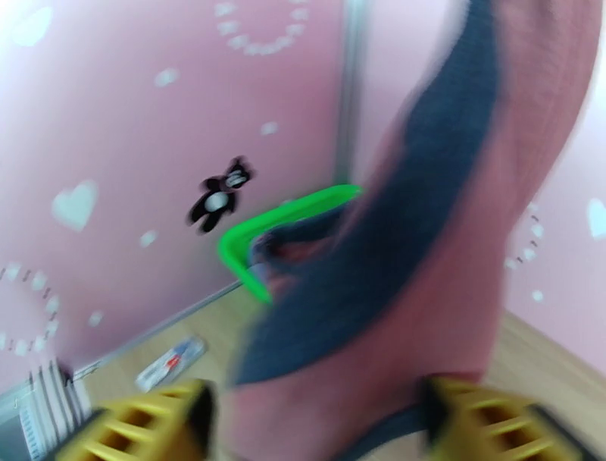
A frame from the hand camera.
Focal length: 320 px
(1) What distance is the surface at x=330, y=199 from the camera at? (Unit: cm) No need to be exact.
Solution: 69 centimetres.
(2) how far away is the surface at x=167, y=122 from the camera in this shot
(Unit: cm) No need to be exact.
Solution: 41 centimetres.
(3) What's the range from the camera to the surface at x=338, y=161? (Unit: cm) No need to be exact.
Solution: 71 centimetres.
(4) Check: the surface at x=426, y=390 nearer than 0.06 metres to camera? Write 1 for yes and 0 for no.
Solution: 0
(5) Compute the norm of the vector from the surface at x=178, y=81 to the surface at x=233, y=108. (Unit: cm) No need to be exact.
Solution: 11 centimetres.
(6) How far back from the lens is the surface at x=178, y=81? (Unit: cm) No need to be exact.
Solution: 39 centimetres.
